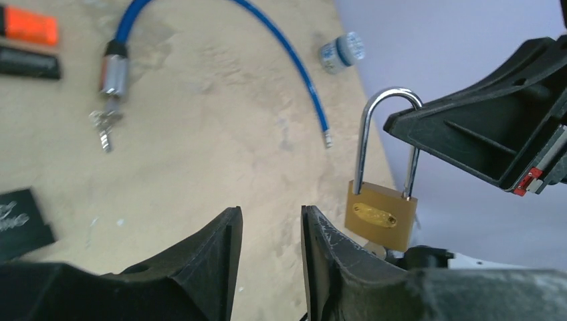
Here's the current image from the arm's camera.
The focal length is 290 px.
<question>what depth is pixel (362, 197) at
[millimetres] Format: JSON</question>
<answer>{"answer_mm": 221}</answer>
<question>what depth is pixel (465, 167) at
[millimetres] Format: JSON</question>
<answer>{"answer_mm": 189}</answer>
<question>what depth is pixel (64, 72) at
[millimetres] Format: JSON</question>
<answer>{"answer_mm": 269}</answer>
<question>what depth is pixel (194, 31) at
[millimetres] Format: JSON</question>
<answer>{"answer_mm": 388}</answer>
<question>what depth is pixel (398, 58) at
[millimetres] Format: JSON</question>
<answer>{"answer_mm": 697}</answer>
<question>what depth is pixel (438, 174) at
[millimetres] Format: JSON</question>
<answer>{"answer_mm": 716}</answer>
